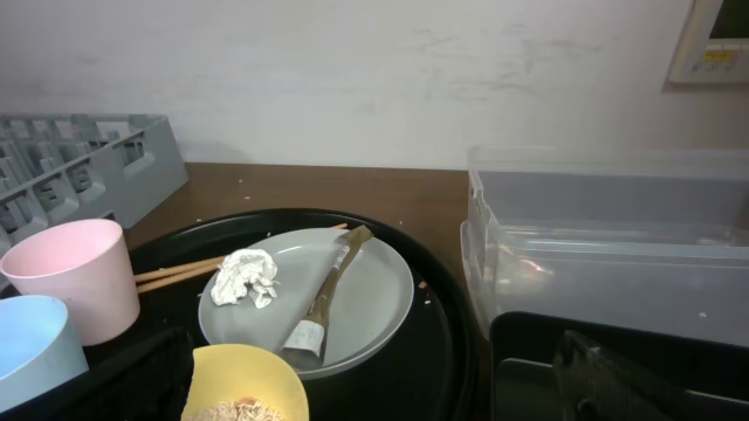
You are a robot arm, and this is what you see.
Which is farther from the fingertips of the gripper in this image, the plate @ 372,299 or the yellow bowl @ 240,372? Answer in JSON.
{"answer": "plate"}
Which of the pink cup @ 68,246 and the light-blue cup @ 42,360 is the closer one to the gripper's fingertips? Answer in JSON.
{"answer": "light-blue cup"}
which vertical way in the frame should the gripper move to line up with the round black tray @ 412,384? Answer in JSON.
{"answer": "down"}
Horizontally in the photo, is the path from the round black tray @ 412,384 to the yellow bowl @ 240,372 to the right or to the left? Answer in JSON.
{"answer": "left"}
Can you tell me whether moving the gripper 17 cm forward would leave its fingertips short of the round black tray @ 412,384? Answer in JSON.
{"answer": false}
